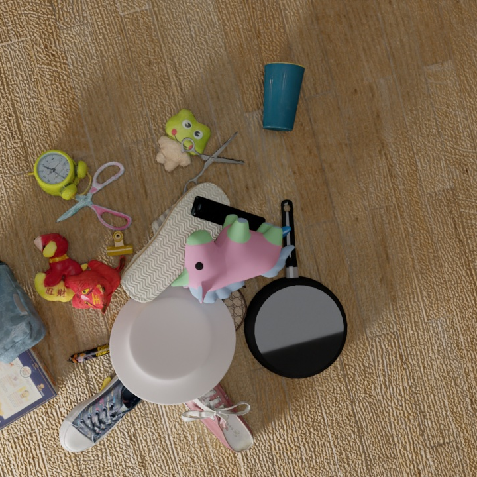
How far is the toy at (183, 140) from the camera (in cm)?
118.5
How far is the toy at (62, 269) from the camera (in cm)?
117.2
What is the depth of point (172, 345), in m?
1.133
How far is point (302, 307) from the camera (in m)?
1.178
